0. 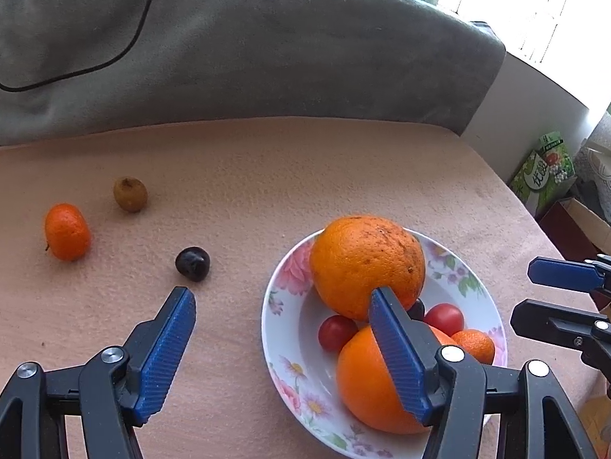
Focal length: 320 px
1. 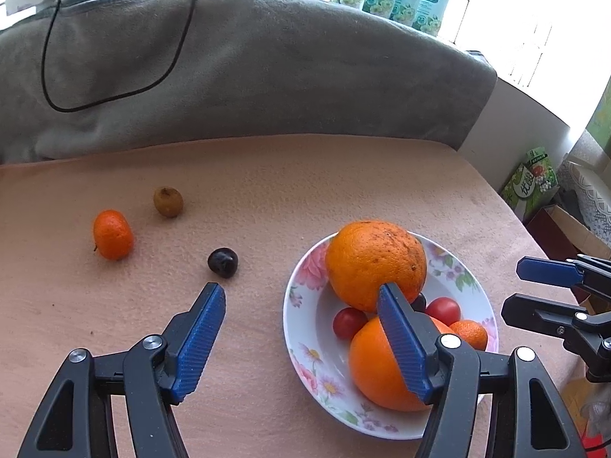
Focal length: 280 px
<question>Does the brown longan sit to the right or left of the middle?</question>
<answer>left</answer>
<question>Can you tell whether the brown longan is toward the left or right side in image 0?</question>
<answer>left</answer>
